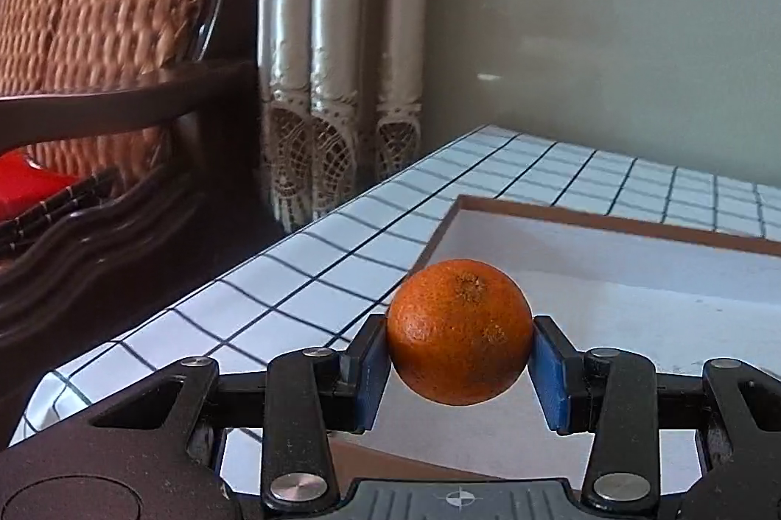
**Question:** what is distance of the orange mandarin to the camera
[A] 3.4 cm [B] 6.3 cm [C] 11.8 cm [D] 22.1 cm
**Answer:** C

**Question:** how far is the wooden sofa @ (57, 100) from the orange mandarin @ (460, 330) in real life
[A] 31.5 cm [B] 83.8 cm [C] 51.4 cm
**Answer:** C

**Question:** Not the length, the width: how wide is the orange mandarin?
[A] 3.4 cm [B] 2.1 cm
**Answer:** A

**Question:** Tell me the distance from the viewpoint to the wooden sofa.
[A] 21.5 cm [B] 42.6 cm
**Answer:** B

